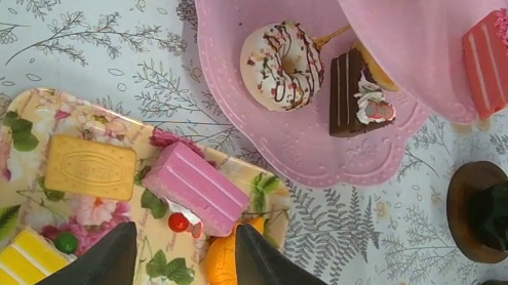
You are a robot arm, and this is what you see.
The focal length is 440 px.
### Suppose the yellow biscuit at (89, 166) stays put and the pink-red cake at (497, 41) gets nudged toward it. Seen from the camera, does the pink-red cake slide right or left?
left

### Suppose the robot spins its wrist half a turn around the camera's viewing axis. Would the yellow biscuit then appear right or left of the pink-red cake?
right

